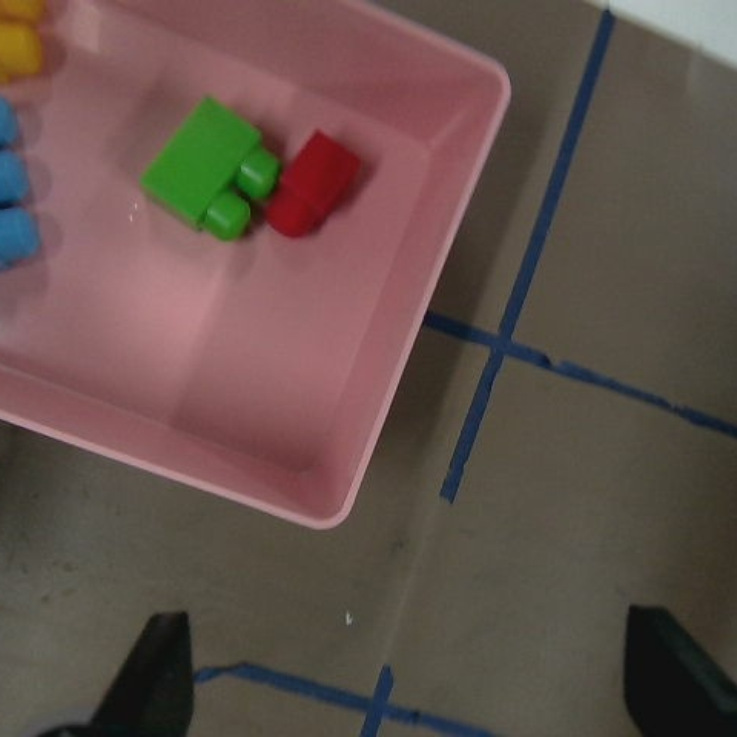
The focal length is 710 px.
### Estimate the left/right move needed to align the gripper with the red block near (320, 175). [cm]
Left by 3.1 cm.

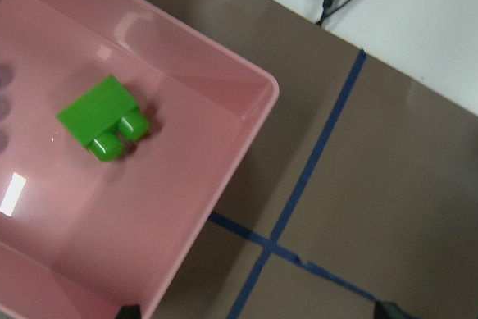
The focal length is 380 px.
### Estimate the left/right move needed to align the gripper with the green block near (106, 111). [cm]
Left by 12.1 cm.

